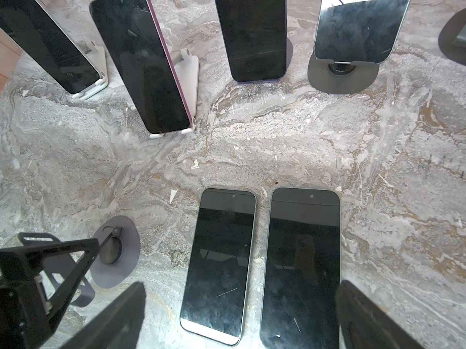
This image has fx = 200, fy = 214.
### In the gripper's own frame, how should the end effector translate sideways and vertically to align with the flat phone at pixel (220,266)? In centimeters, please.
Move the gripper 2.0cm to the left and 9.5cm down.

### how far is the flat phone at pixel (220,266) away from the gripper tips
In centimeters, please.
That's about 13.7cm.

